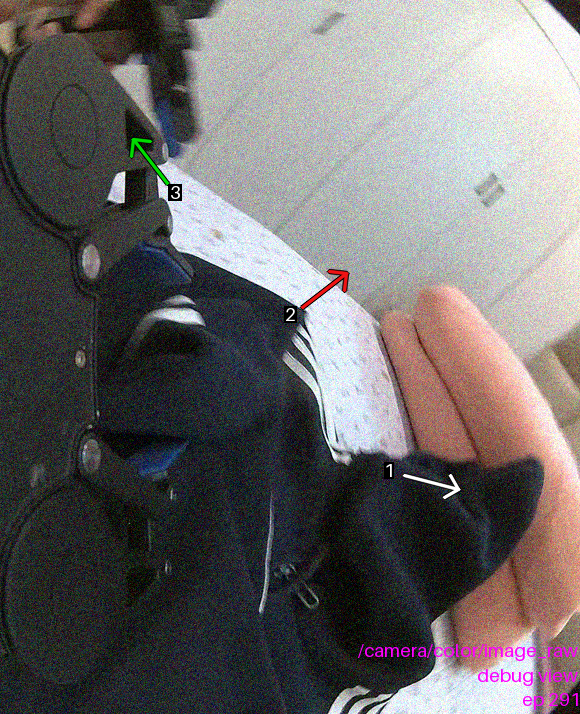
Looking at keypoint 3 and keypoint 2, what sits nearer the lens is keypoint 3.
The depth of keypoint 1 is 0.271 metres.
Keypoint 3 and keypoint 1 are 0.355 metres apart.
